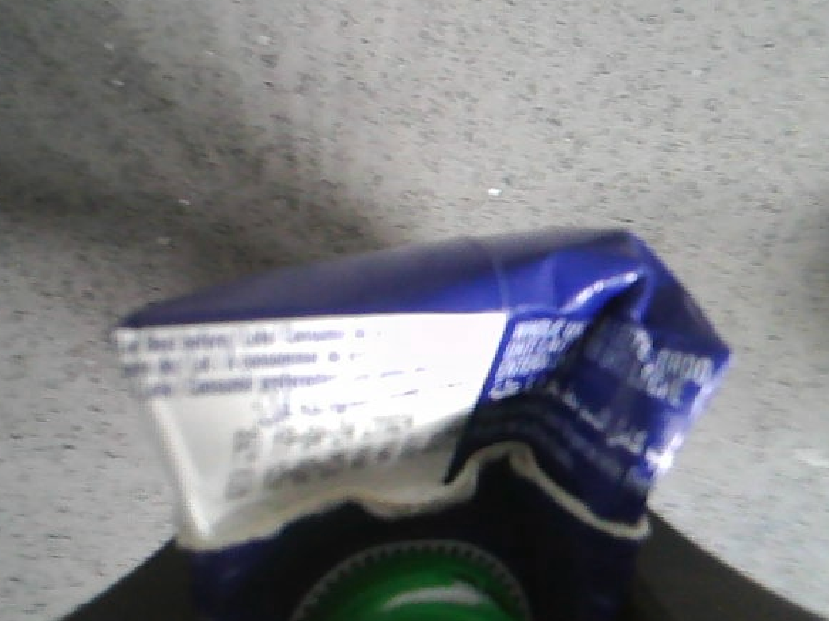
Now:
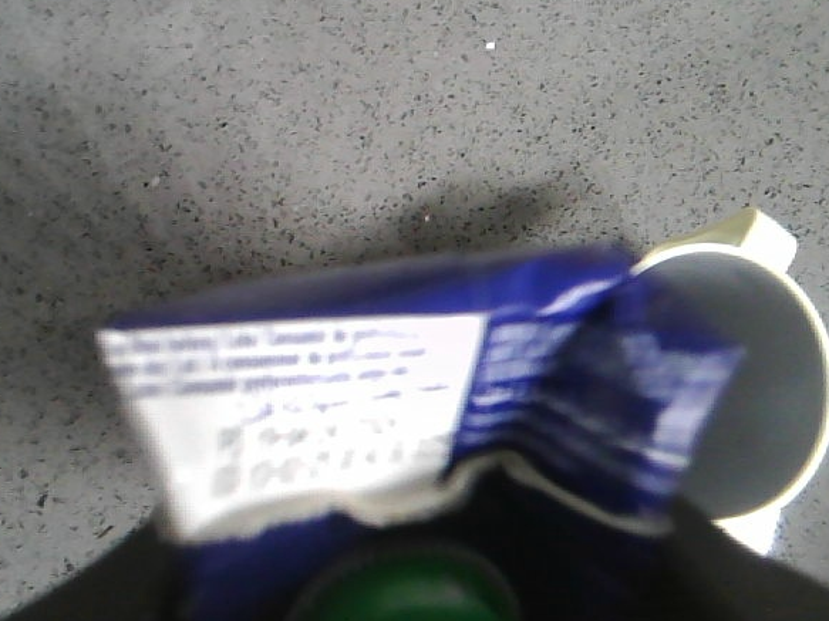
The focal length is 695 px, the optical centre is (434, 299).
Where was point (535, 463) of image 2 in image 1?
on the gripper
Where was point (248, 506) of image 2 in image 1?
moved
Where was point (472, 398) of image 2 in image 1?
moved
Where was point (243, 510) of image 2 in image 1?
moved
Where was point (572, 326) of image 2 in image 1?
moved
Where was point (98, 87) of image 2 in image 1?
out of view
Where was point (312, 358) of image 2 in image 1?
moved
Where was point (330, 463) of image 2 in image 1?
moved
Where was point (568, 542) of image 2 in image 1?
on the gripper
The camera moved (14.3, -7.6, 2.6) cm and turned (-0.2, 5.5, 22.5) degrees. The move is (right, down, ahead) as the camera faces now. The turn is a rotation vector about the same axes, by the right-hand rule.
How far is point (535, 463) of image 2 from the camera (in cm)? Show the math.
Match in image 1: it moves with the camera, so can't triangulate
Depth by eye ≈ 9.0 cm
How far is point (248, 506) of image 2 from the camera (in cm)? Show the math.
Match in image 1: it moved, so can't triangulate
Depth by eye ≈ 7.8 cm
